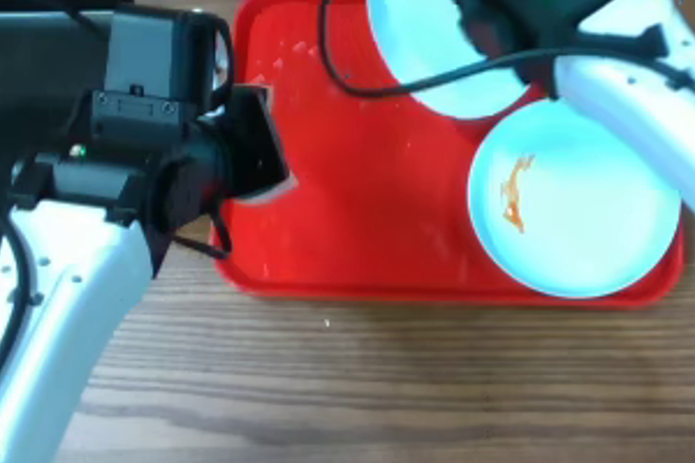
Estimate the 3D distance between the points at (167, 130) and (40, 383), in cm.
18.0
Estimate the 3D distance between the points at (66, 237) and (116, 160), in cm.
5.3
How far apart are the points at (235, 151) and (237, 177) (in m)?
0.018
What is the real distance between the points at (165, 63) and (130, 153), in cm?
6.7
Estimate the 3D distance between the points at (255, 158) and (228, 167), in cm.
3.6
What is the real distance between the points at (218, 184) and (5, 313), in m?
0.211
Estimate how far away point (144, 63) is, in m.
0.590
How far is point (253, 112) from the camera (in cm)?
71.3
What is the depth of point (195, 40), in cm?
61.2
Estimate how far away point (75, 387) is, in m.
0.495
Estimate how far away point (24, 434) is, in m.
0.447
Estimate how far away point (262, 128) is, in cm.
71.4
